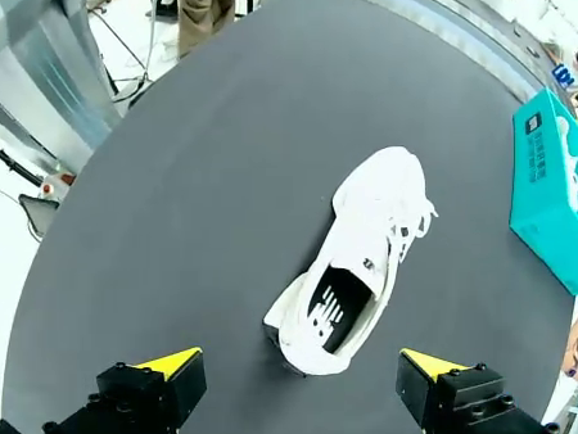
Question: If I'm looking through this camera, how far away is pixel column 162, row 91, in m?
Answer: 0.383 meters

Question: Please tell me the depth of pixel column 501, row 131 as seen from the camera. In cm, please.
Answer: 44.2 centimeters

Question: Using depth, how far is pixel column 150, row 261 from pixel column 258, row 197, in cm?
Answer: 15.5 centimeters

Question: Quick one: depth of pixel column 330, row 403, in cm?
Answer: 25.6 centimeters

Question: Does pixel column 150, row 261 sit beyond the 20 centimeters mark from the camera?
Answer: yes

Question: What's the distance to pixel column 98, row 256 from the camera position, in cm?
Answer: 29.0 centimeters

